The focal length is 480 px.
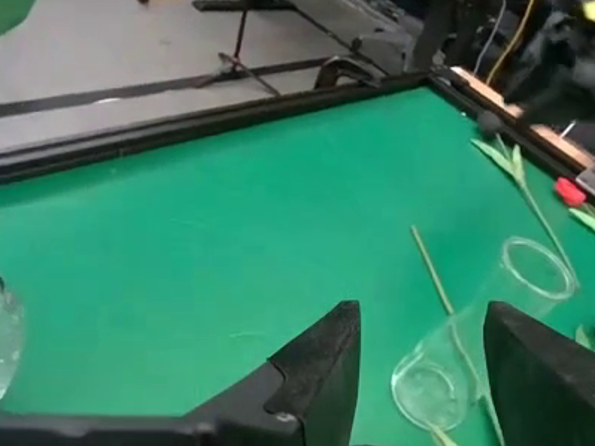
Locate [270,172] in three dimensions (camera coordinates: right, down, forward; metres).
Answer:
(-0.025, -0.050, 0.491)

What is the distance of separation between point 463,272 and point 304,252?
0.530 ft

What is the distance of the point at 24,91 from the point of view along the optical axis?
6.233 ft

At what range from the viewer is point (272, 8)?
322.9 centimetres

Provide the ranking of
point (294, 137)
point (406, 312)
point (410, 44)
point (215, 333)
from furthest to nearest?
point (410, 44), point (294, 137), point (406, 312), point (215, 333)

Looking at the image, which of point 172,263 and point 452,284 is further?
point 452,284

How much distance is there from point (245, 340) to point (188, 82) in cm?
211.4

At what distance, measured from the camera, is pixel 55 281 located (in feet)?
1.106

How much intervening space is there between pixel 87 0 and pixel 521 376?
114.58 inches

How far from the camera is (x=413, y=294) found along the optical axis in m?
0.416

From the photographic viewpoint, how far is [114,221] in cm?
38.8

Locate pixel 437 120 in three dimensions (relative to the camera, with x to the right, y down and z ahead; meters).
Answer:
(0.207, -0.151, 0.694)

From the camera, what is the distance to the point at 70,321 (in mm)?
318

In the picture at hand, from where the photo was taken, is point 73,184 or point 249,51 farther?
point 249,51

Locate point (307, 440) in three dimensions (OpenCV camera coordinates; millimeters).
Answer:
(2, 30, 65)

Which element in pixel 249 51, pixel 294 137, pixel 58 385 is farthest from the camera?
pixel 249 51

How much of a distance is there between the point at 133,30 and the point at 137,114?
0.699 m

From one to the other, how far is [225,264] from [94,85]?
191.3 centimetres

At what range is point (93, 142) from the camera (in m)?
0.428

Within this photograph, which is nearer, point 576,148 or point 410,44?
point 576,148

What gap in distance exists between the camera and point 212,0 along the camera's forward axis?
9.774 ft

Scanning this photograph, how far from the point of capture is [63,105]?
1.908 metres

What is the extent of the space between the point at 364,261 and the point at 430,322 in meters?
0.080
